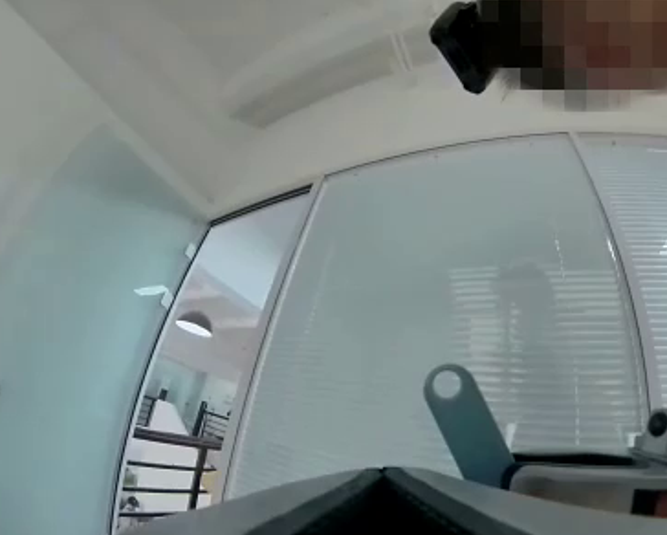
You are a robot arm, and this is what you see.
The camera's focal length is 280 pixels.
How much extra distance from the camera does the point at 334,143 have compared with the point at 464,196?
About 0.7 m

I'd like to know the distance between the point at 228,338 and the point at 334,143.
About 2.5 m

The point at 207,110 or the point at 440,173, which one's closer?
The point at 440,173

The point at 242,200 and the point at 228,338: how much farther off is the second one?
About 1.4 m

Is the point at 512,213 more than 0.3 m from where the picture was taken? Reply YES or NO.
YES

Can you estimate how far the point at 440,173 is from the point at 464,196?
About 0.2 m

